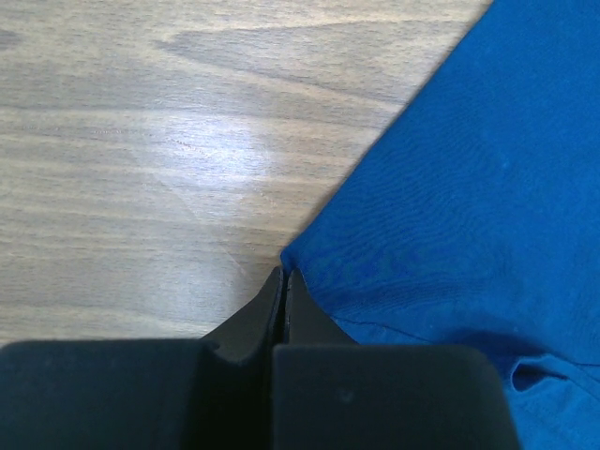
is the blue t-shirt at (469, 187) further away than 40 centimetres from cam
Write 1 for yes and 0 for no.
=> 0
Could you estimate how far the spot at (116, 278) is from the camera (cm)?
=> about 15.2 centimetres
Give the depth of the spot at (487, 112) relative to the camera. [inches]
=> about 5.4 inches
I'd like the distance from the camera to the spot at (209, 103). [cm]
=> about 13.6 centimetres
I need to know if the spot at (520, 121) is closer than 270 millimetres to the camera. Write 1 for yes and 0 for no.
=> 1
